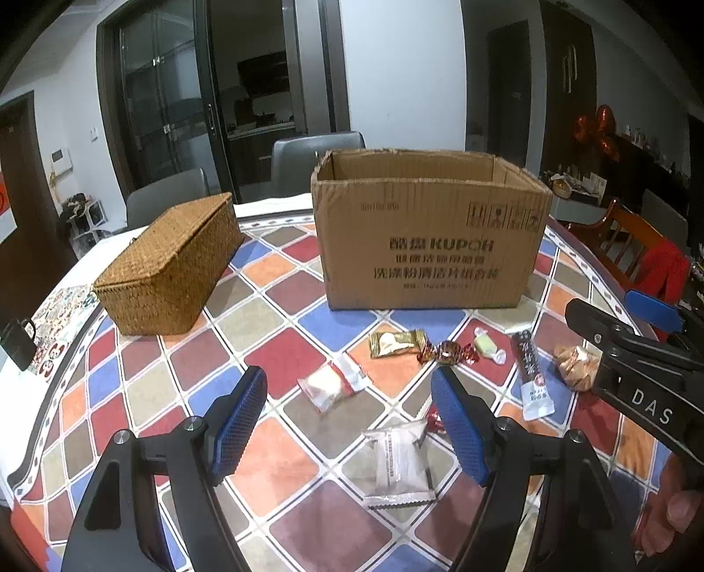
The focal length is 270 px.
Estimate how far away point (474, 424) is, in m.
0.074
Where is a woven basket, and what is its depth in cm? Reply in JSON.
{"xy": [155, 291], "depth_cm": 25.4}
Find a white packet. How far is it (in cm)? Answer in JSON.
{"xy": [401, 471], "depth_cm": 15.5}
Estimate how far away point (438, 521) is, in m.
0.138
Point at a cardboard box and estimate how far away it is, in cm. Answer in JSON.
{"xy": [416, 229], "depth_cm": 23.1}
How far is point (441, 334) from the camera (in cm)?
27.3
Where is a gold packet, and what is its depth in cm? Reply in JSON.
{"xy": [382, 342], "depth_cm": 26.3}
